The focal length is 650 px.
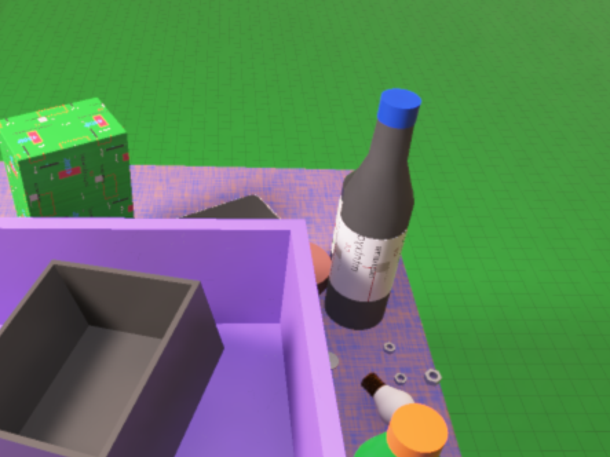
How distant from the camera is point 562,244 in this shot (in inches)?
86.83

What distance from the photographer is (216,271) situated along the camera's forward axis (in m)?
0.567

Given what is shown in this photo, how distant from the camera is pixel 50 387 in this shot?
1.642 feet

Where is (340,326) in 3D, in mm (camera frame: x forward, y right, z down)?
(629, 34, 95)

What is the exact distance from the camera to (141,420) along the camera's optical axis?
0.398m

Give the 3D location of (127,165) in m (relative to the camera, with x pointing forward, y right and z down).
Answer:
(0.573, -0.158, -0.056)

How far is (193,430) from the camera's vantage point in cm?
52.1

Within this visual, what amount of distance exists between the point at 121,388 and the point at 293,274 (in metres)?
0.161

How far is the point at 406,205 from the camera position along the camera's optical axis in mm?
545

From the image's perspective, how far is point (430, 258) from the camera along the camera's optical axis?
2.085 m

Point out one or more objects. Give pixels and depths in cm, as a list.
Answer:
- bulb [384, 397]: 54.1 cm
- bin [87, 384]: 49.8 cm

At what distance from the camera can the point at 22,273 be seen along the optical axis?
543 mm
